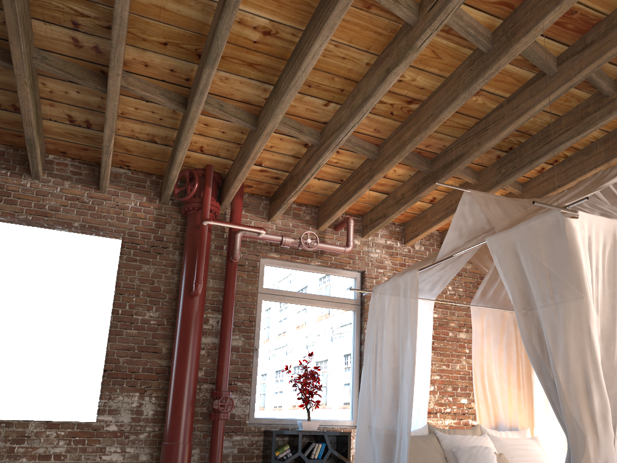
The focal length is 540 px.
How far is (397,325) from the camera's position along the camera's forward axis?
4300mm

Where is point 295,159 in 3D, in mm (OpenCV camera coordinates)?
(-131, -698, 5398)

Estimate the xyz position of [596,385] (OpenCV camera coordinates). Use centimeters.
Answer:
(145, 77, 258)

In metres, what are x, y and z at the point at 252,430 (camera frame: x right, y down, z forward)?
(-0.56, 2.00, 5.33)

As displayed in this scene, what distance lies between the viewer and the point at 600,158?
4818 mm

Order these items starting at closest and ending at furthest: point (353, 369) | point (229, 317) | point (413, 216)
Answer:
point (229, 317) → point (353, 369) → point (413, 216)

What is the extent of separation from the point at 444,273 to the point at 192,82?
268 cm

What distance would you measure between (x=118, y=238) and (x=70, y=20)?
7.80 feet

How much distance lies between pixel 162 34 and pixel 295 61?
921 millimetres

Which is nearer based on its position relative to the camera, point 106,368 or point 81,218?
point 106,368

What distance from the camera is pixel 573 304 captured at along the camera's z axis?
8.99 feet

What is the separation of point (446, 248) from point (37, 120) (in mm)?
3496

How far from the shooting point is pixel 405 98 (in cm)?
444

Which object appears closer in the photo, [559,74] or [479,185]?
[559,74]

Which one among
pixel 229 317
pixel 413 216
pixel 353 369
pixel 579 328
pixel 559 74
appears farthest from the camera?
pixel 413 216

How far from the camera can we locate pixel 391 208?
5917 mm

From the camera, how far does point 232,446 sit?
5.22 m

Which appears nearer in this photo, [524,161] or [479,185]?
[524,161]

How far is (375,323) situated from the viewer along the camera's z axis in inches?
179

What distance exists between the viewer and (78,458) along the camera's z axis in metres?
4.72

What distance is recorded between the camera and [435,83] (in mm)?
4257

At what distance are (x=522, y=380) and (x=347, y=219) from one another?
253 cm

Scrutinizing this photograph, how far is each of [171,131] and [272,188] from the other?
1.35 meters
